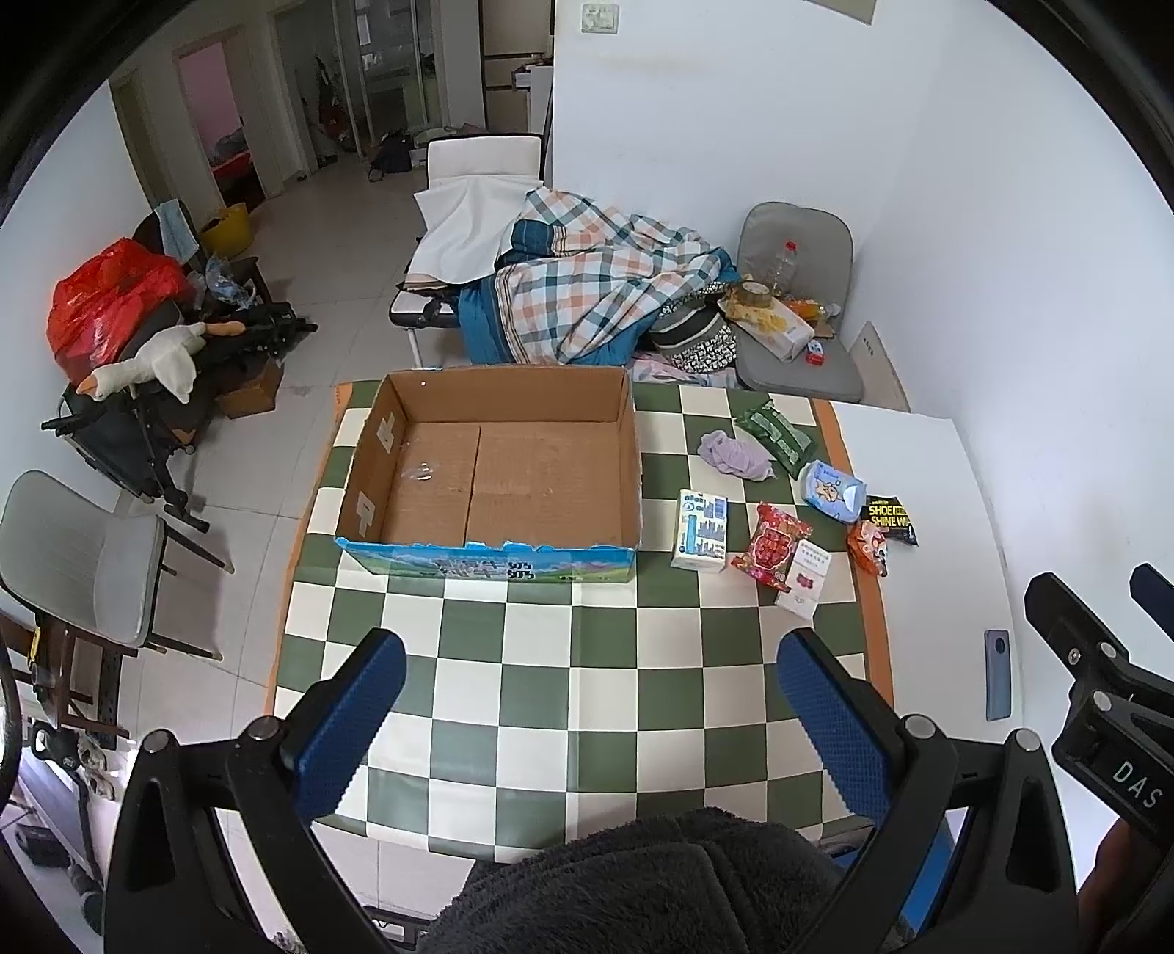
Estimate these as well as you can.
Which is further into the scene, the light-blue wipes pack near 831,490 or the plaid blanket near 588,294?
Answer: plaid blanket
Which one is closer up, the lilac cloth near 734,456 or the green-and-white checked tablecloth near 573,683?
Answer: green-and-white checked tablecloth
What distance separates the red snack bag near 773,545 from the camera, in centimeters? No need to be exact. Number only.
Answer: 56
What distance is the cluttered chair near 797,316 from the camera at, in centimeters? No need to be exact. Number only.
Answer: 116
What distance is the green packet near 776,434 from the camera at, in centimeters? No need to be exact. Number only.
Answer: 64
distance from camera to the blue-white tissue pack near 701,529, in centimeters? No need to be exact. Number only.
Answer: 55
